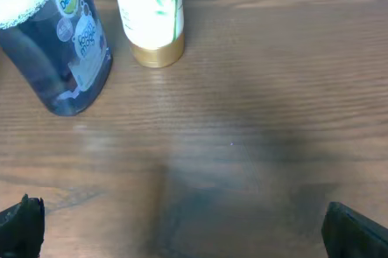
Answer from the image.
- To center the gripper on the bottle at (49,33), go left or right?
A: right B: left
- B
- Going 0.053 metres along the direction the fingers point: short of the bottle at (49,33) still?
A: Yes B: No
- A
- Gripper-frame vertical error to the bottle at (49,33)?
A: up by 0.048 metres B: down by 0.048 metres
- A
